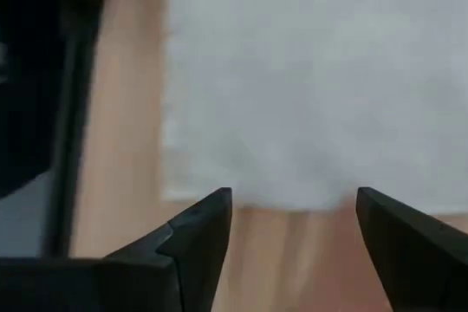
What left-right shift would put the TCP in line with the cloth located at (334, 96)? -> right: 2.5 cm
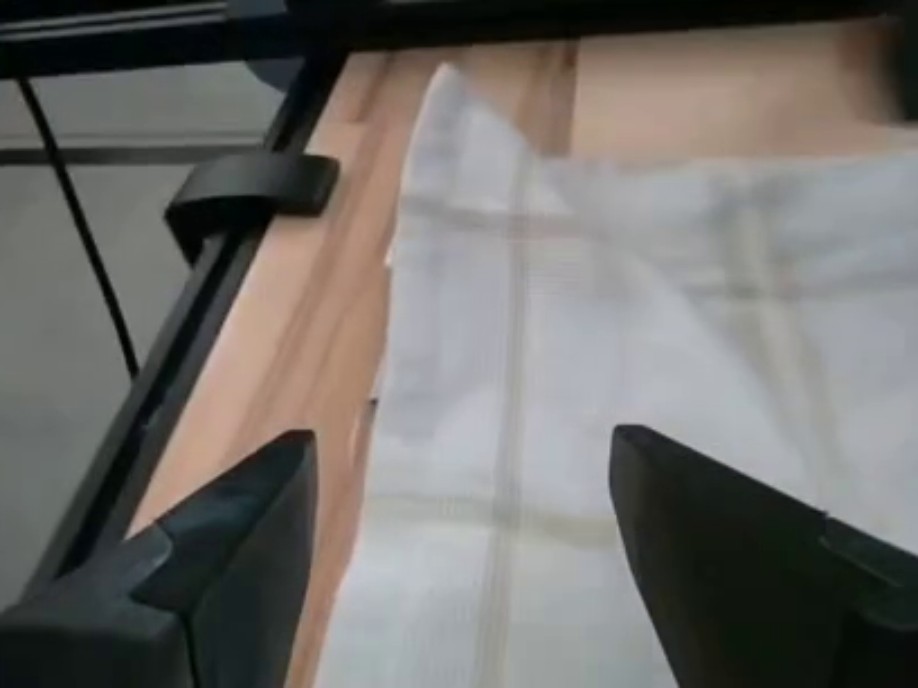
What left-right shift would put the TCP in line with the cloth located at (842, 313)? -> right: 9.9 cm
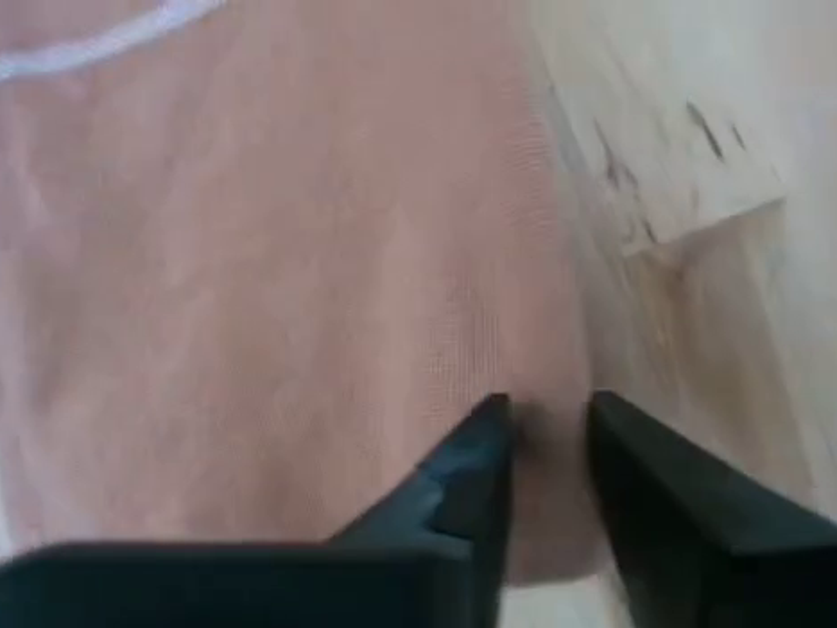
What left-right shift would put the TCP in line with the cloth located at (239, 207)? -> left: 8.0 cm
